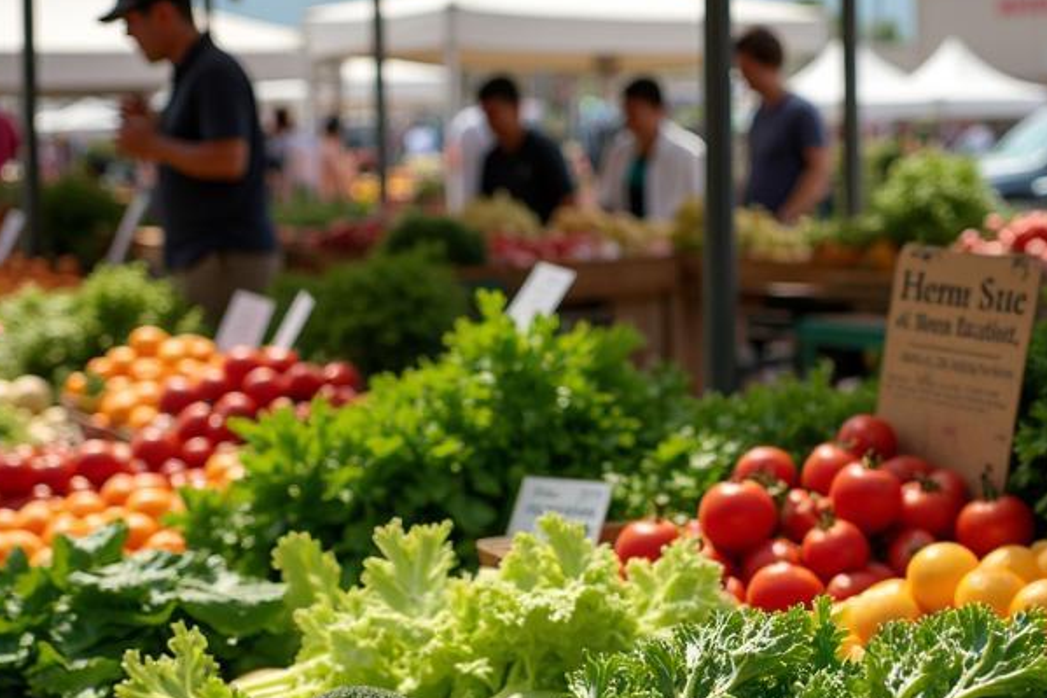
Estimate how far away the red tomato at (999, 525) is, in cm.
303.3
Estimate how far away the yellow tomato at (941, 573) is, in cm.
283.4
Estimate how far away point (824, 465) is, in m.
3.287
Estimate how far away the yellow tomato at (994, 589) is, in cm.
273.8
